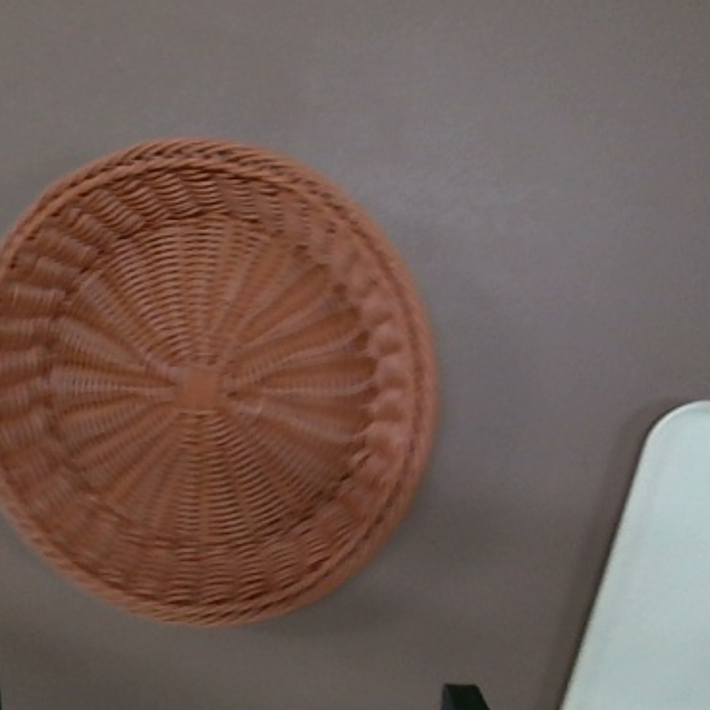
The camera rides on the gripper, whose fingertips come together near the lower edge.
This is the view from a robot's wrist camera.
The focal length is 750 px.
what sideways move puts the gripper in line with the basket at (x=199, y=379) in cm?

Left: 4.0cm.

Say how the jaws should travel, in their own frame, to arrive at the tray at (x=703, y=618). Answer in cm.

Right: 28.6cm, down: 10.6cm, forward: 30.4cm.

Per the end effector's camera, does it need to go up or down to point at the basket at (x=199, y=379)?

Up.

